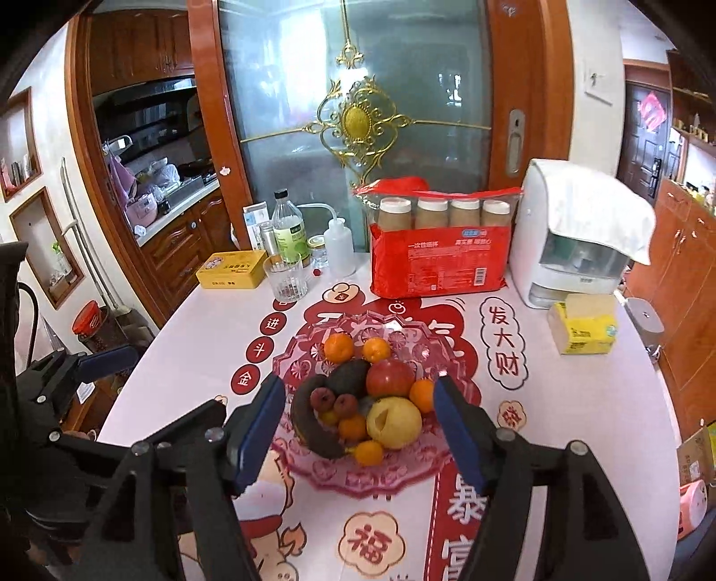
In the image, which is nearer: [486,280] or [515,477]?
[515,477]

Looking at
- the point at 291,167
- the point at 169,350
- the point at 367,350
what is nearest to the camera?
the point at 367,350

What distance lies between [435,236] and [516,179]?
27.9 centimetres

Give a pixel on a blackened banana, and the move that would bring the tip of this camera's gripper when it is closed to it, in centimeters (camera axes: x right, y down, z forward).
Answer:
[313,425], offset (-5.8, 11.0, 18.6)

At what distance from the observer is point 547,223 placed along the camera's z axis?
348 mm

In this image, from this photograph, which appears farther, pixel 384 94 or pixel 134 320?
pixel 134 320

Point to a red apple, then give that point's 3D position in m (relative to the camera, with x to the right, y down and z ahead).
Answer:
(389,378), at (0.041, 0.093, 0.350)

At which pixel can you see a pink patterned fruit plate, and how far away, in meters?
[290, 357], 0.390 meters

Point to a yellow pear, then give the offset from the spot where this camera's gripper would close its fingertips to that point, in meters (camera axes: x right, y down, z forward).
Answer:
(394, 423), offset (0.041, 0.099, 0.171)

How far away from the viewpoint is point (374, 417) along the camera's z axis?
321 mm

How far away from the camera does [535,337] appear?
1.453 ft

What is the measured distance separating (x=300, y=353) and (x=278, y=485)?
19.9 centimetres

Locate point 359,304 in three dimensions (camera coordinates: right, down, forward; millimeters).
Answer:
(1, -6, 550)

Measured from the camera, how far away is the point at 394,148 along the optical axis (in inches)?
20.84

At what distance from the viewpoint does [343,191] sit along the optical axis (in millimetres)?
630

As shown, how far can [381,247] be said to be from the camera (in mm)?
480

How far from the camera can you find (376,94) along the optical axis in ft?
1.473

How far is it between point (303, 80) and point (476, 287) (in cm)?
60.1

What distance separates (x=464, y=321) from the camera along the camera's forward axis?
0.492 m

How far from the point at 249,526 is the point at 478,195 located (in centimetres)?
65.0

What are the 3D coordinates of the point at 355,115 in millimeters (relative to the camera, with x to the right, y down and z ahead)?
(-6, -418, 486)
